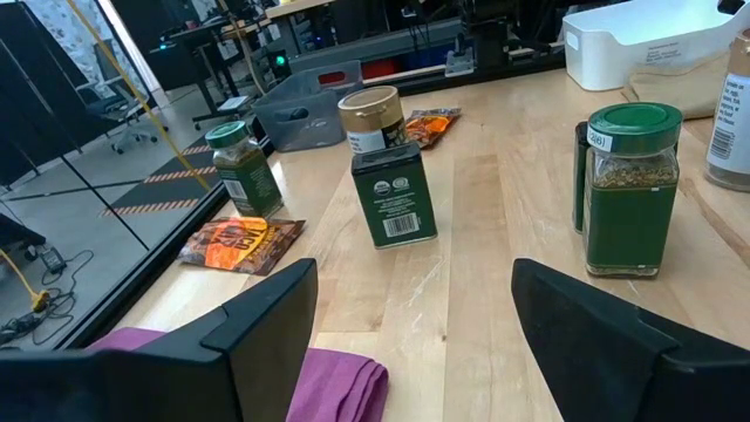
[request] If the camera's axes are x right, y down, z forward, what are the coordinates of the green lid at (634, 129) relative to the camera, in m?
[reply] (0.137, -0.046, 0.202)
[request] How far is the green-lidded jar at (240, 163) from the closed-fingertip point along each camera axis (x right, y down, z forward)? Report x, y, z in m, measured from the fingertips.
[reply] (-0.157, -0.074, 0.297)
